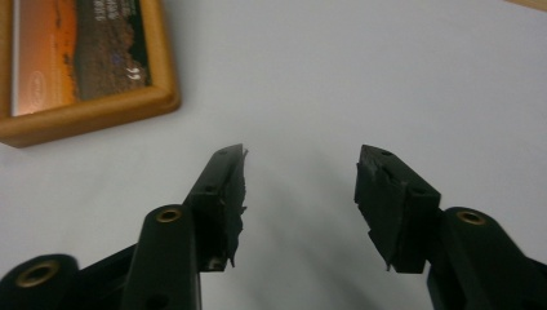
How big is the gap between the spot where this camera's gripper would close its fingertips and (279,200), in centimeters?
5.3

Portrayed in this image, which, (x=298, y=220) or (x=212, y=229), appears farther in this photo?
(x=298, y=220)

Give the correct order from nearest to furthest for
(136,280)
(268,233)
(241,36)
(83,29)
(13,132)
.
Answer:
(136,280) < (268,233) < (13,132) < (83,29) < (241,36)

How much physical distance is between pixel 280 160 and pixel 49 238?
0.138m

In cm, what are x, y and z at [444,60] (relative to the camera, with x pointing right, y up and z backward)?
(13.4, 7.4, -21.7)

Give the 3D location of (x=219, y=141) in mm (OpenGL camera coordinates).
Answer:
(-35, 9, -186)

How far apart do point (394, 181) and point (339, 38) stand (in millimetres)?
194

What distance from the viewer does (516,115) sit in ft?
0.606

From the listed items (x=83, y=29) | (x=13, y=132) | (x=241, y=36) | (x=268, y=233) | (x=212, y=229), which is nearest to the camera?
(x=212, y=229)

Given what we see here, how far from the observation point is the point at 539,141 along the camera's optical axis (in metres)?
0.173

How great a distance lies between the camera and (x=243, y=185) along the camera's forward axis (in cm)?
9.8

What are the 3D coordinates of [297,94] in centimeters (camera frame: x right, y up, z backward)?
(1.8, 4.3, -20.4)

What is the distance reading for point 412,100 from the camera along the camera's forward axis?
0.643 ft

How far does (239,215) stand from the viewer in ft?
0.296

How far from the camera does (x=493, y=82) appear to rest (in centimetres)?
20.2

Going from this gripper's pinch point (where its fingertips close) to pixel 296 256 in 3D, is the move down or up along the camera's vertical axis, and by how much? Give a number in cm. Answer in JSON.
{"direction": "down", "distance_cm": 4.6}

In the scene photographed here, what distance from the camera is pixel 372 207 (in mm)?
90

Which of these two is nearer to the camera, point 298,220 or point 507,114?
point 298,220

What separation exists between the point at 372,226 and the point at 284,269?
6.7 cm

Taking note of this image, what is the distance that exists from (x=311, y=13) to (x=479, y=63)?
145mm

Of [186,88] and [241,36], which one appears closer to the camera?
[186,88]

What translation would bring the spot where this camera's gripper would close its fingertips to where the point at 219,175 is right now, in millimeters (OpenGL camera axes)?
(-24, 1, 31)

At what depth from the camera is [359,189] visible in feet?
0.346

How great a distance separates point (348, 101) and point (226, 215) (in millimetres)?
150

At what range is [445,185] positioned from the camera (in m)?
0.161

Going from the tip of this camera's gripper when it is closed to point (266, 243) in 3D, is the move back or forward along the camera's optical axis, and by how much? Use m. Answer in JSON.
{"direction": "forward", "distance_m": 0.036}

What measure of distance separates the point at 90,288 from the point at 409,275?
0.134 m
